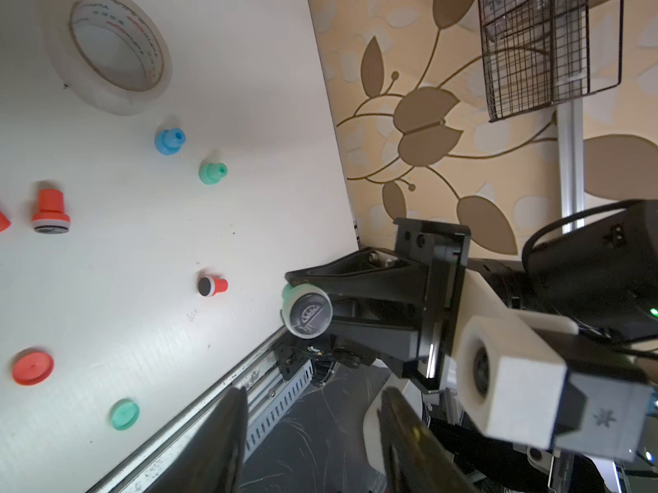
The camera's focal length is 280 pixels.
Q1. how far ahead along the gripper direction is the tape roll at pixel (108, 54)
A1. Roughly 11.6 inches.

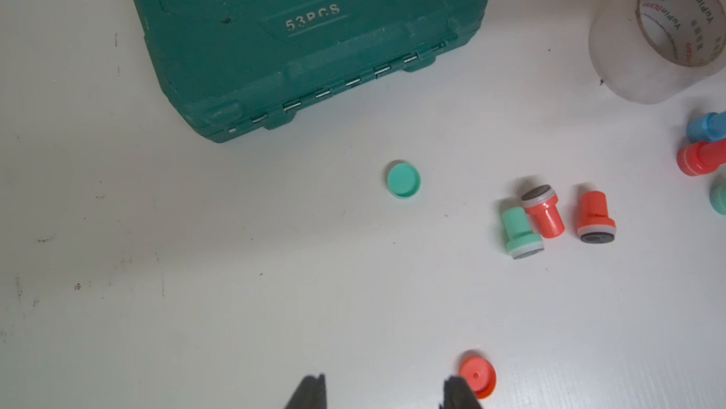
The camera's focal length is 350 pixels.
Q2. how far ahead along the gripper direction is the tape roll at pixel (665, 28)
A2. Roughly 11.8 inches.

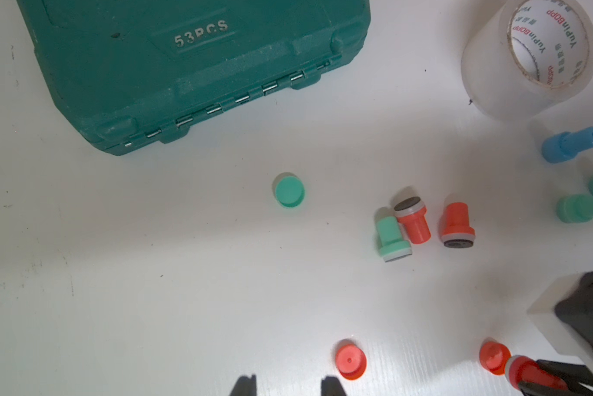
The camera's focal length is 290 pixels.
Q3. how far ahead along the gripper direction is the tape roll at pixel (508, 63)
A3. Roughly 8.5 inches.

